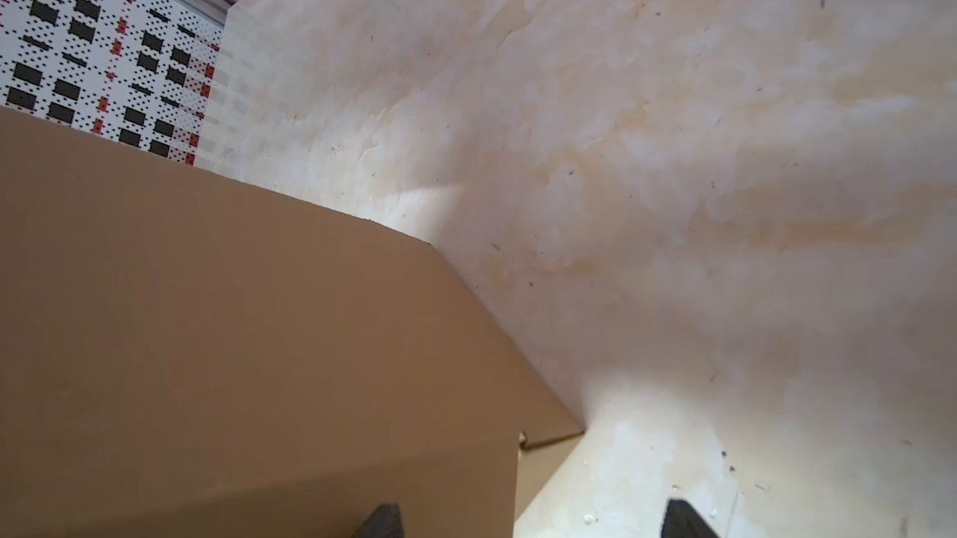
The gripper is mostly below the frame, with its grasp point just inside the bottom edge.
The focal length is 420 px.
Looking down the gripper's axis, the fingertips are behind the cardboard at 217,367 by 2.0 cm.
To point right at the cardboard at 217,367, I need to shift 7.3 cm left and 2.8 cm up.
